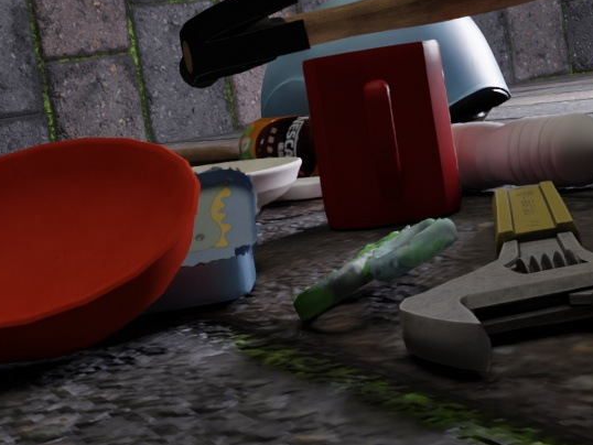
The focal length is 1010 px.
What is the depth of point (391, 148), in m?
0.531
